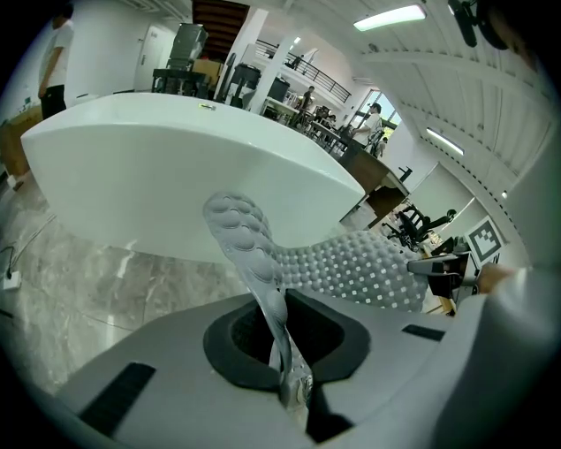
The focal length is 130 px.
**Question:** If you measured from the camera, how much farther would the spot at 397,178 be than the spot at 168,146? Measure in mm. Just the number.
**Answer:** 848

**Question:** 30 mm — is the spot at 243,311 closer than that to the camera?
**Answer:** Nope.

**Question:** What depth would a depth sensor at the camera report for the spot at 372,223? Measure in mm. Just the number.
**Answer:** 1744

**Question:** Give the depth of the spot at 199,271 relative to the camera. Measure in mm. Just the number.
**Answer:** 549

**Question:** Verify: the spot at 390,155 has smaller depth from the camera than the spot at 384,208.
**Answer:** Nope.

